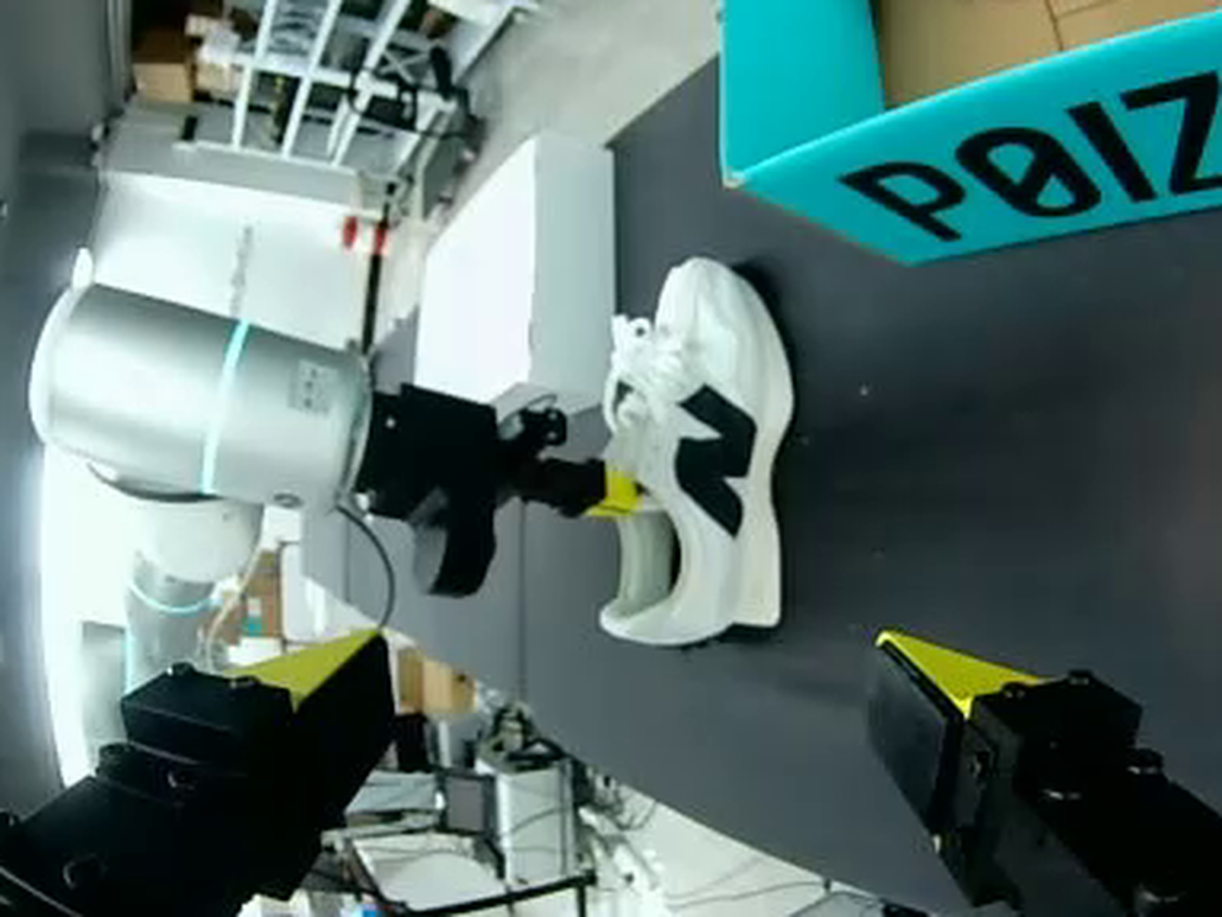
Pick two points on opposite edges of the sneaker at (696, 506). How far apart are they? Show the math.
Actual size ≈ 28.1 cm
Opposite edges: (695, 642), (700, 260)
Size in pixels = √((700 - 695)² + (642 - 260)²) = 382 px
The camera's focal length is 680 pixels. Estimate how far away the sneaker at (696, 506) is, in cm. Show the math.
Distance from the camera = focal length × actual size / size in pixels = 680 × 28.1 / 382 = 50.0 cm
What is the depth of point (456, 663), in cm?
99.8
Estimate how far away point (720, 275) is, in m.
0.50
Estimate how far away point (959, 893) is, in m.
0.30
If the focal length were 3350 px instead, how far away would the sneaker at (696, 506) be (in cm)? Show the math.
Distance from the camera = focal length × actual size / size in pixels = 3350 × 28.1 / 382 = 246.4 cm
